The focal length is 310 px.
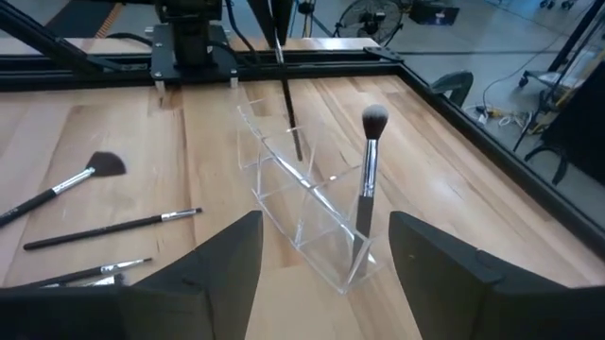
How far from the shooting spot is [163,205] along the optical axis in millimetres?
298

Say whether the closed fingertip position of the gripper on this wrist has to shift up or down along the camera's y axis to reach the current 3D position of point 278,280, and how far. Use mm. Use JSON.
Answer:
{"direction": "down", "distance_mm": 72}

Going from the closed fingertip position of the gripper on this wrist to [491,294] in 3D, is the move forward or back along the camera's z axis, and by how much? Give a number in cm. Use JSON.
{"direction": "back", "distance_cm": 5.0}

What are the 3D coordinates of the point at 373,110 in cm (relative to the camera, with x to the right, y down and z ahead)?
(5.6, -4.7, 23.6)

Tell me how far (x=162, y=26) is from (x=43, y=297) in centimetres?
61.6

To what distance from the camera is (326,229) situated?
300 millimetres

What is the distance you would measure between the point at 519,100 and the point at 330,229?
2875 millimetres

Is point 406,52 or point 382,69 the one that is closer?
point 382,69

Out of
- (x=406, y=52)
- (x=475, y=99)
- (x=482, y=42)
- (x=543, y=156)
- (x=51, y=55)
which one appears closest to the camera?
(x=51, y=55)

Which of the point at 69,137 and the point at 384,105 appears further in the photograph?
the point at 384,105

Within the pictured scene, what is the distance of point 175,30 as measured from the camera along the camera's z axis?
42.2 centimetres

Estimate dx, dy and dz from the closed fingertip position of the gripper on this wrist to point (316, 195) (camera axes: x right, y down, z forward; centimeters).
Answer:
(0.6, 0.6, 22.2)

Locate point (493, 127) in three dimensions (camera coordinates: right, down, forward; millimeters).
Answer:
(1343, -308, 2119)

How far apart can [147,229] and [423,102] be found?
451mm

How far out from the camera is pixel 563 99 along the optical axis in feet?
6.41

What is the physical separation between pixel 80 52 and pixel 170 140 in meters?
0.19

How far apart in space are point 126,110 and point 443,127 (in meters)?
0.45

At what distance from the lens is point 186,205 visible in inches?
11.86

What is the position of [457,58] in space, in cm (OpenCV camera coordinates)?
(154.9, -113.1, 302.1)

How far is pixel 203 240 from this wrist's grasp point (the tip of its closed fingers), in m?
0.20

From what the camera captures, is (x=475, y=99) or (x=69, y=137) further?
(x=475, y=99)

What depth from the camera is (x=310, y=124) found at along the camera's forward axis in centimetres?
42.8

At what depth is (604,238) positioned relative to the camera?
31.2cm

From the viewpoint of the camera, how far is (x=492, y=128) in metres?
2.11

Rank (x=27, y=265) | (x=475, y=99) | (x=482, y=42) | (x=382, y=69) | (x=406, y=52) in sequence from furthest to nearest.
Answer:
(x=482, y=42)
(x=406, y=52)
(x=475, y=99)
(x=382, y=69)
(x=27, y=265)

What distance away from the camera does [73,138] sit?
0.35m

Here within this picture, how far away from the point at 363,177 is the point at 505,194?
23.4cm
